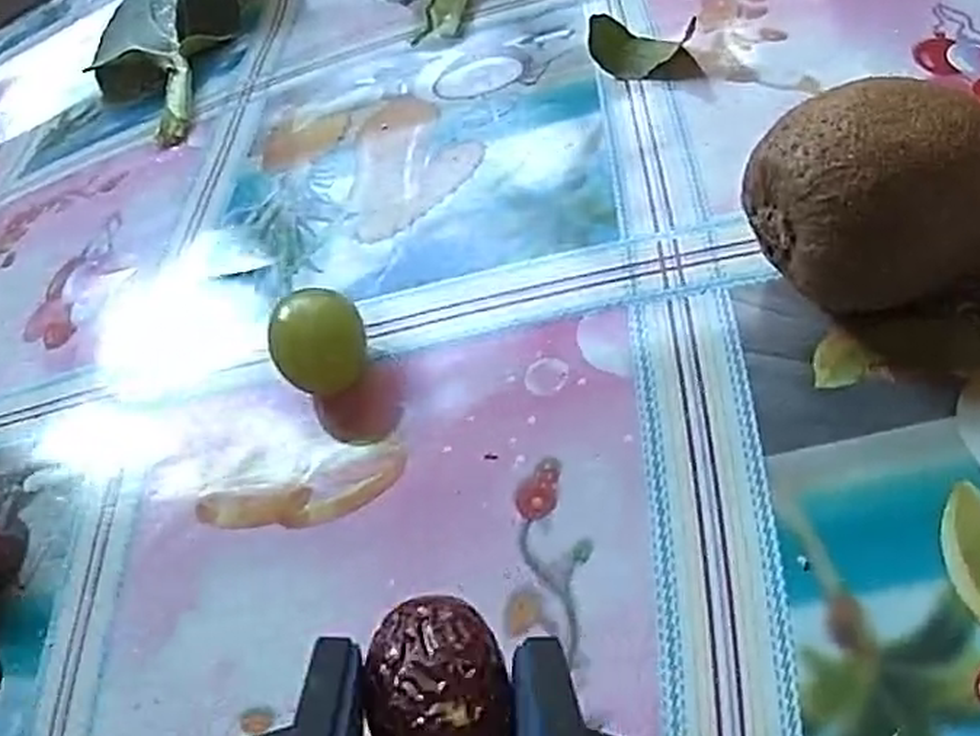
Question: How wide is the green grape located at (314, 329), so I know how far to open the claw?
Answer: Around 2.3 cm, I'd say.

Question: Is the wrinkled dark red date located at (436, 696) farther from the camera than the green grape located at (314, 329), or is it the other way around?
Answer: The green grape, I'd say.

